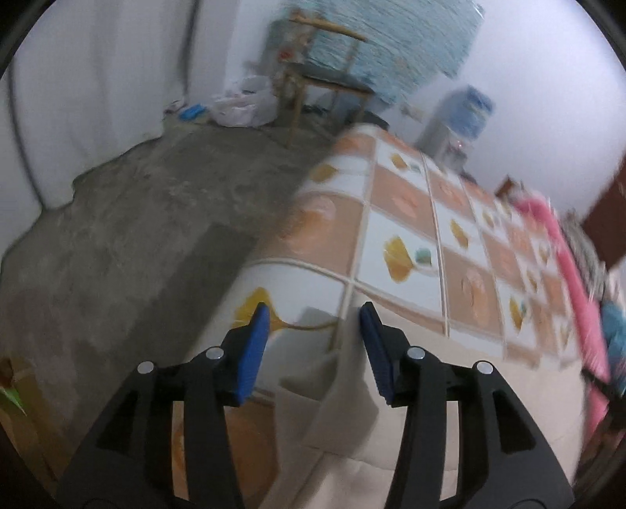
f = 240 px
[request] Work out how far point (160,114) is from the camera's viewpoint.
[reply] 34.3 inches or so.
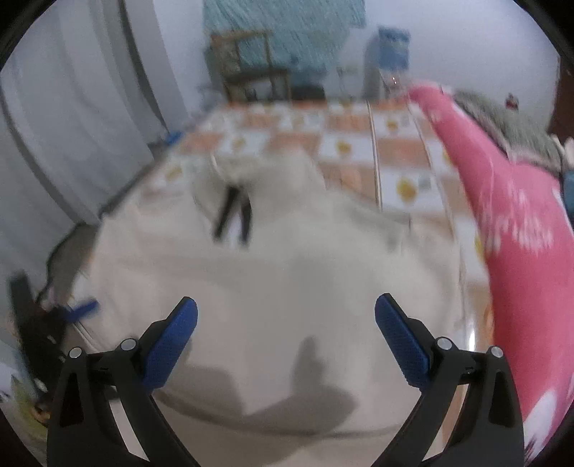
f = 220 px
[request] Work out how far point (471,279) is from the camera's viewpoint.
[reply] 6.8 inches or so.
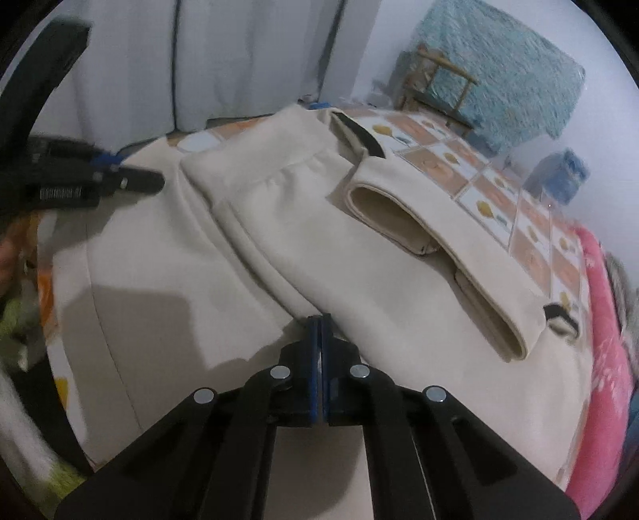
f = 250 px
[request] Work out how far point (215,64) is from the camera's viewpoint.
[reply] 35.1 inches or so.
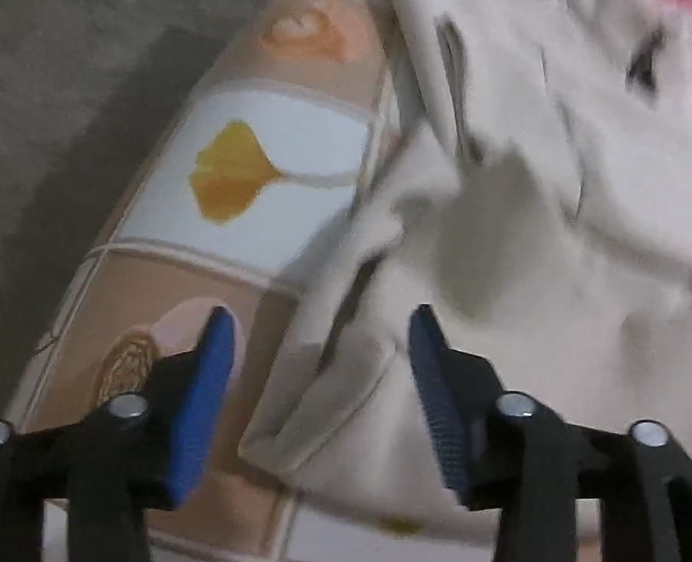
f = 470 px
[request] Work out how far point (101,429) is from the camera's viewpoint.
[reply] 2.8 inches or so.
